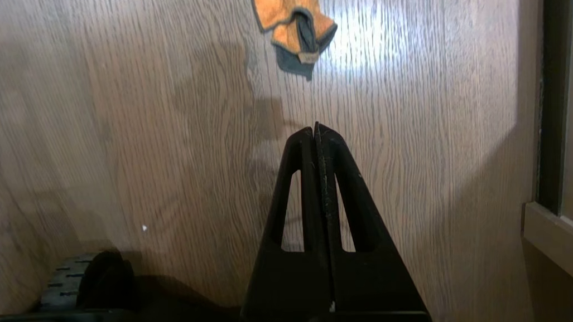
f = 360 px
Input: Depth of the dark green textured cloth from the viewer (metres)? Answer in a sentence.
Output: I'd need a view that shows the dark green textured cloth, and this one doesn't.
